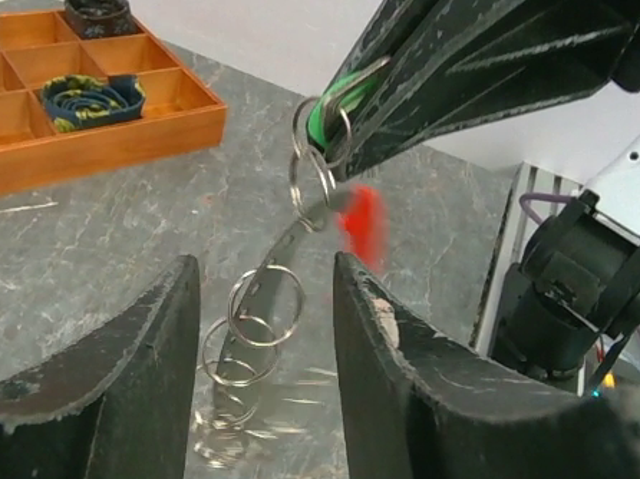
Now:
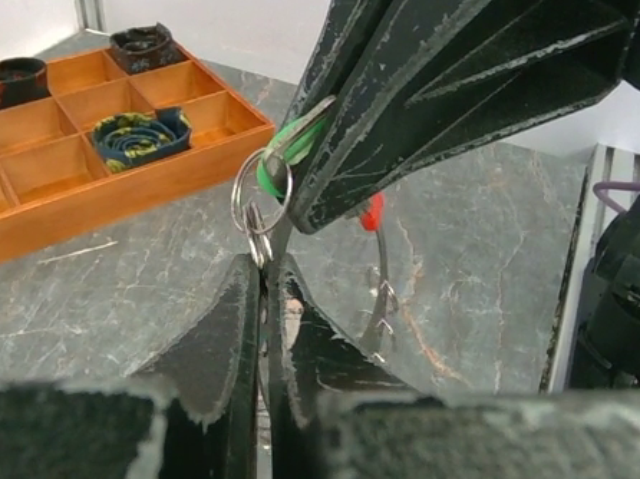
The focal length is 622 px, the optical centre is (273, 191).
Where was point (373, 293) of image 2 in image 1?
[312, 276]
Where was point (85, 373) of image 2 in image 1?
[18, 329]
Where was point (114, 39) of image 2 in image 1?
[68, 1]
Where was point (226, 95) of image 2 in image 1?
[179, 72]
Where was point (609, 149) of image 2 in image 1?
[532, 168]
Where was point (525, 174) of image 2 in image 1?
[458, 182]
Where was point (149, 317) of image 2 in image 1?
[88, 279]
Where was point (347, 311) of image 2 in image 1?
[286, 291]
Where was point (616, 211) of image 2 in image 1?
[537, 221]
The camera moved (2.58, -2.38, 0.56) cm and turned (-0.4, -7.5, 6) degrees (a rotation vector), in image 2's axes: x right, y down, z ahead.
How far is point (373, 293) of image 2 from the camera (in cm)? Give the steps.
In image 1: (312, 276)
Lens distortion: small
Corrected for the turn = (312, 276) rotated by (0.4, 7.5, -6) degrees = (403, 264)
Disparity in x = 403 - 373 = 30 px
Pixels from centre = 403 - 273 = 130 px
Depth = (focal length * move right - pixels from centre * move ahead) / disparity = (622 * 2.58 - 130 * 0.56) / 30 = (1604.76 - 72.8) / 30 = 1531.96 / 30 = 51.1 cm
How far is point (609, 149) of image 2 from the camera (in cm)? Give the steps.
In image 1: (532, 168)
Lens distortion: small
Corrected for the turn = (532, 168) rotated by (0.4, 7.5, -6) degrees = (629, 129)
Disparity in x = 629 - 609 = 20 px
Pixels from centre = 629 - 273 = 356 px
Depth = (focal length * move right - pixels from centre * move ahead) / disparity = (622 * 2.58 - 356 * 0.56) / 20 = (1604.76 - 199.36) / 20 = 1405.4 / 20 = 70.3 cm
